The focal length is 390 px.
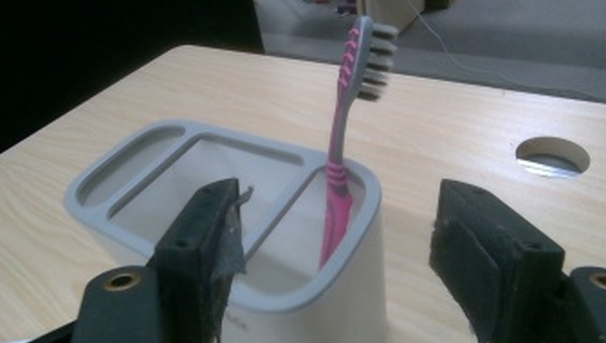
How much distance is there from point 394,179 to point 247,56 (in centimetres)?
31.4

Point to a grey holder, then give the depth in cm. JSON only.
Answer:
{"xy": [166, 188], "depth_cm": 20.5}

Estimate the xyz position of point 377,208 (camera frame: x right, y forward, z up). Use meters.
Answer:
(0.028, 0.148, -0.014)

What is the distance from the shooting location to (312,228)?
0.193 meters

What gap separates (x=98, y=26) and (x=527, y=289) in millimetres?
1010

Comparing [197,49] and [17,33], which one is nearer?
[197,49]

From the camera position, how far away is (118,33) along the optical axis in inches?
36.20

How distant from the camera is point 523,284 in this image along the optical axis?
0.068 metres

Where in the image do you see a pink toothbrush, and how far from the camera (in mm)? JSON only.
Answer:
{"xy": [336, 181], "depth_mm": 164}

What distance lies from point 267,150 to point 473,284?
127 mm

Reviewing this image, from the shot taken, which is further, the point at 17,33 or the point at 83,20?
the point at 83,20

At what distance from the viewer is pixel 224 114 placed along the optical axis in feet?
1.437

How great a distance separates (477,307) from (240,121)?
1.201 feet

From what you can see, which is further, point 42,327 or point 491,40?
point 491,40

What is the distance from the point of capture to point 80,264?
31.0 cm

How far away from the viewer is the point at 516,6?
1.892 metres

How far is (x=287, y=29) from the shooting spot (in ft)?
6.807

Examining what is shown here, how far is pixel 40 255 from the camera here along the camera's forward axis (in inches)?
12.84

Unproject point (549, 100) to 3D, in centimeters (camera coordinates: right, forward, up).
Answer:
(22.2, 35.3, 6.4)
